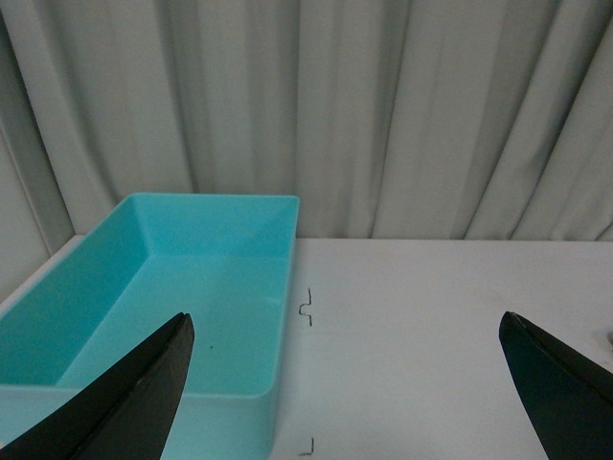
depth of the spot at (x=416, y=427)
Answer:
roughly 0.348 metres
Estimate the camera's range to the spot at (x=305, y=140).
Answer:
roughly 0.527 metres
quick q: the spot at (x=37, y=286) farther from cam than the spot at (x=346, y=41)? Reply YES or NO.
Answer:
NO
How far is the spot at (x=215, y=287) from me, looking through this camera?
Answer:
roughly 0.512 metres
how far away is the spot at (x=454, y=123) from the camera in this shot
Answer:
roughly 0.502 metres
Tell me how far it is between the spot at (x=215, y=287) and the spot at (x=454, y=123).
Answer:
roughly 0.384 metres
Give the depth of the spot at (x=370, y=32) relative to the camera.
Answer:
roughly 0.452 metres
